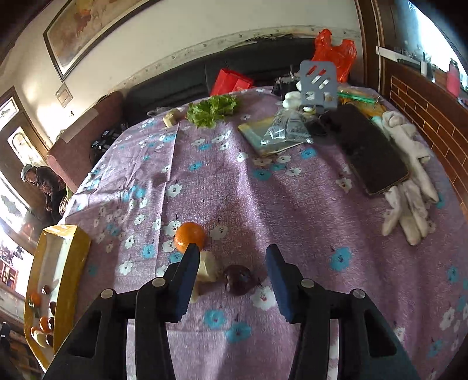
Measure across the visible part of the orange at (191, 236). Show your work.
Real size ≈ 3.4 cm
Endpoints: (173, 239), (205, 234)
Size in the image = √((205 - 173)² + (239 - 234)²) = 32 px
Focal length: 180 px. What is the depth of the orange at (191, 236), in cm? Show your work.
Distance from the camera = focal length · real size / size in the image = 180 · 3.4 / 32 = 19.1 cm
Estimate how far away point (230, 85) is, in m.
0.81
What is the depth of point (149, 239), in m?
0.22
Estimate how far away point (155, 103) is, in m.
1.23
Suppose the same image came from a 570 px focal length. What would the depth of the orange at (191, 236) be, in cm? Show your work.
Distance from the camera = focal length · real size / size in the image = 570 · 3.4 / 32 = 60.6 cm
